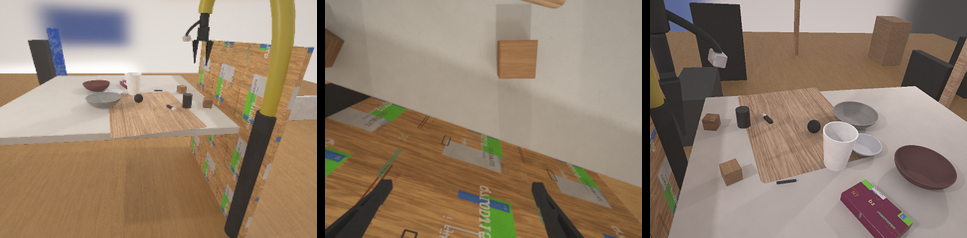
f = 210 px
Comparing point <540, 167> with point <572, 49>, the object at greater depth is point <540, 167>.
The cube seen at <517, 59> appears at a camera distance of 0.22 metres.
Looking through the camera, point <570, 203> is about 0.50 metres away.
